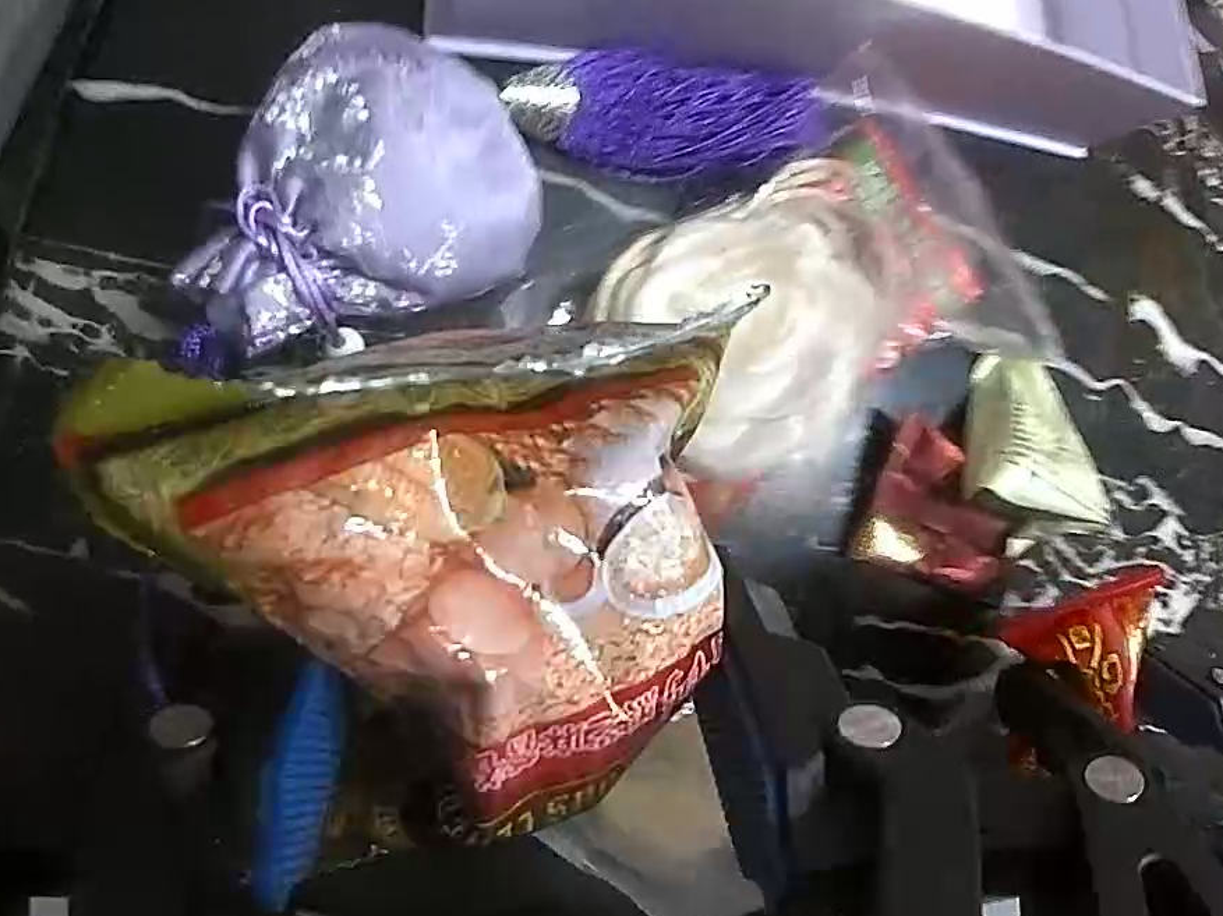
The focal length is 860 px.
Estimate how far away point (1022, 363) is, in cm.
22.1
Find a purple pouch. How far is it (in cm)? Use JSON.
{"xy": [391, 187], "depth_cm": 15.2}
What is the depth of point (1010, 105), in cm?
21.3
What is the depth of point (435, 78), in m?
0.17
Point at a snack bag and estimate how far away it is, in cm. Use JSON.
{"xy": [467, 515], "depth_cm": 7.8}
